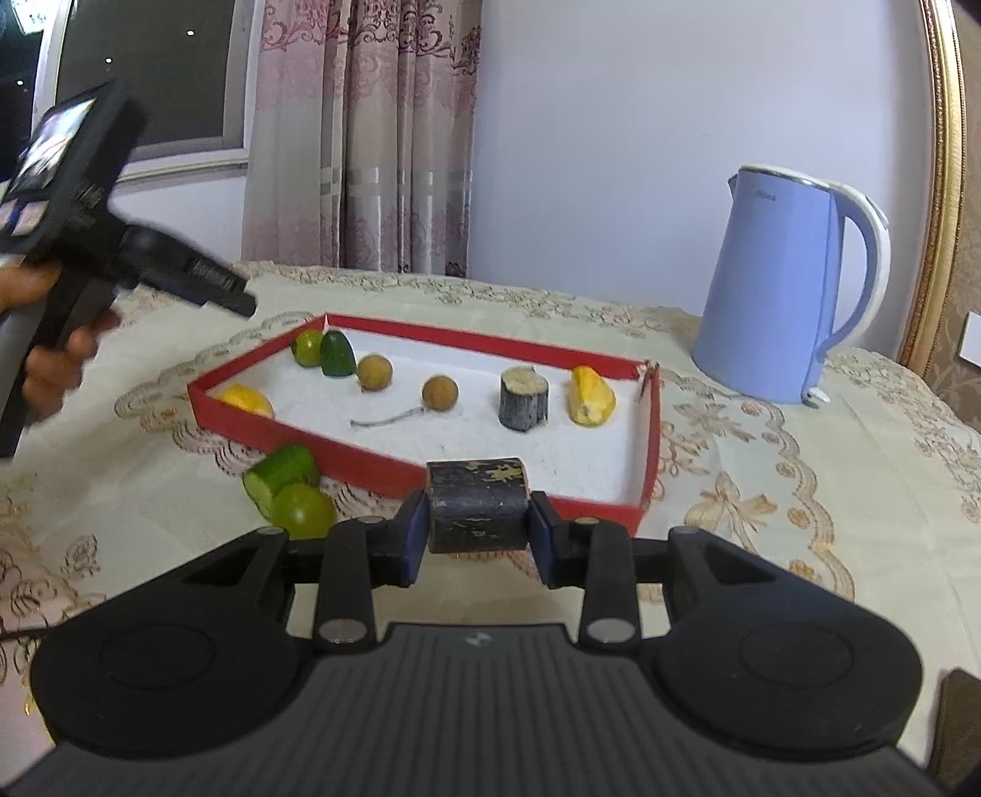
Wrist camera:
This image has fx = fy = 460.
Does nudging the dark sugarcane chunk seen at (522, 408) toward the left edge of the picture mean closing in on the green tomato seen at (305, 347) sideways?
yes
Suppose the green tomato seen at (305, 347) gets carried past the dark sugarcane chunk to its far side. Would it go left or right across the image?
right
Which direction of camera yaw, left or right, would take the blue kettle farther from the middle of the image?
left
